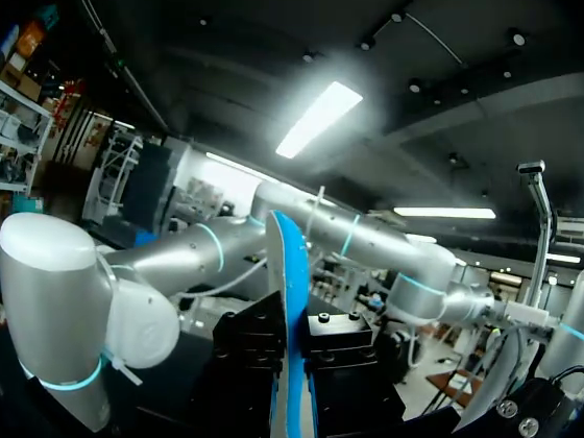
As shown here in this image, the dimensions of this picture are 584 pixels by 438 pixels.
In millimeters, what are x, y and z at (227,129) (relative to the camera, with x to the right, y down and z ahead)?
(-1352, -1875, 4245)

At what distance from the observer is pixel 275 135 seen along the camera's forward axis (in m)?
3.856

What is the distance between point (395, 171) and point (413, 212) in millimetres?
1015

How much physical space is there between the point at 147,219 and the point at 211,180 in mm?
3189

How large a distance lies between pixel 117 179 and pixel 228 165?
2483 millimetres

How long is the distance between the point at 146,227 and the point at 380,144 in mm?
2880

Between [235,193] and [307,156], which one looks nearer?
[307,156]

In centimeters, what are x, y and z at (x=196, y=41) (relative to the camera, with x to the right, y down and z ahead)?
(-124.5, -230.8, 196.3)

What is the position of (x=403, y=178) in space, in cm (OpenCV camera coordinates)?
(202.8, -72.6, 362.3)

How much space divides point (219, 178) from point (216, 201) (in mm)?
521

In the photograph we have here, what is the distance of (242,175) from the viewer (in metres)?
4.765

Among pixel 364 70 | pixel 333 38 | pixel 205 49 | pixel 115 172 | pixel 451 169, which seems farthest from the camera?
pixel 115 172

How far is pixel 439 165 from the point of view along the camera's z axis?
2810 millimetres

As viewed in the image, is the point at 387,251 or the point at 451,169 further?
the point at 451,169

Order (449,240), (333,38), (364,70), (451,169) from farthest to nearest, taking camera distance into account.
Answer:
1. (449,240)
2. (451,169)
3. (364,70)
4. (333,38)

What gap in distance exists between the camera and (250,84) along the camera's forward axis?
269.1 cm

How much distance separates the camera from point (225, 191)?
4.679m

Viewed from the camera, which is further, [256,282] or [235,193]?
[235,193]

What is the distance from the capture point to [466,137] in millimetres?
1989

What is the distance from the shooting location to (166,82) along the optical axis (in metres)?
2.885

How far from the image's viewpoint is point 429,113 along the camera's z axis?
5.795ft

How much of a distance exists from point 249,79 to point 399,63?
197.5 cm

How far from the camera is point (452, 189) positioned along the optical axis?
3164mm
